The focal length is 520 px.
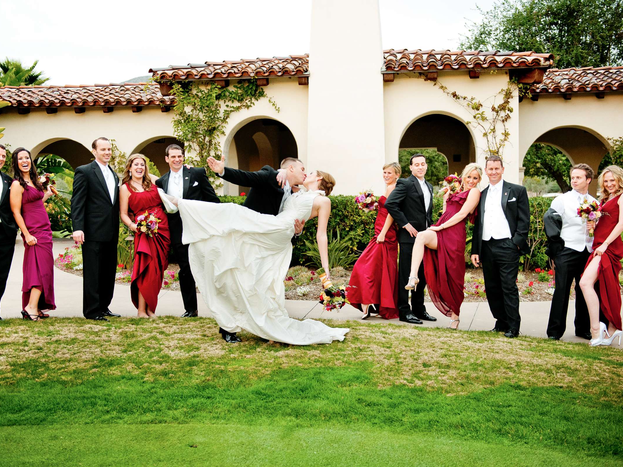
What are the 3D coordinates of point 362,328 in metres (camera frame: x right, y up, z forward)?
(0.60, -1.12, 6.15)

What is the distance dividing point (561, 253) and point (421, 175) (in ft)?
6.15

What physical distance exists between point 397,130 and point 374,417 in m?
10.2

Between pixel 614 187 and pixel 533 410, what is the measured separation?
3213mm

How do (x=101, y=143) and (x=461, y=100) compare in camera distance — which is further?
(x=461, y=100)

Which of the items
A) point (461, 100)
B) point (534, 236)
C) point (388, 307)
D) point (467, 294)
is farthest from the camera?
point (461, 100)

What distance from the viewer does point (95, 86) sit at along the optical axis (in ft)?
49.4

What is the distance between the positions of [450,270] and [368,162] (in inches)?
258

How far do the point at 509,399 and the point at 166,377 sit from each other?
274 cm

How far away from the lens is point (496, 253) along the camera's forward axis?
5996 millimetres

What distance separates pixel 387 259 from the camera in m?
6.87

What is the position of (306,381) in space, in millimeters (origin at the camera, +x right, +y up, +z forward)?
(-42, -1216, 4270)

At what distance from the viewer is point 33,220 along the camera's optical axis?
630cm

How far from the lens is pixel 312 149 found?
1277 cm

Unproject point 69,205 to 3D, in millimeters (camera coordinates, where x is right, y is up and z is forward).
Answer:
(-7493, 883, 15873)

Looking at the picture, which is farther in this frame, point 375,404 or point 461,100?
point 461,100

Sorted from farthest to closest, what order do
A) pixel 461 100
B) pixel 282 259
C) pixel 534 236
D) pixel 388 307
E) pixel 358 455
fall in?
pixel 461 100
pixel 534 236
pixel 388 307
pixel 282 259
pixel 358 455

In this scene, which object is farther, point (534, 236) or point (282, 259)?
point (534, 236)

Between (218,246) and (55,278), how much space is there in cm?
599

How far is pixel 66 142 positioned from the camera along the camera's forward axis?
18366 millimetres

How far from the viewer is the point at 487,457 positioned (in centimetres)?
313

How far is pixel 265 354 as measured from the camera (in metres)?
4.97

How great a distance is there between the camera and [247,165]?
18486mm
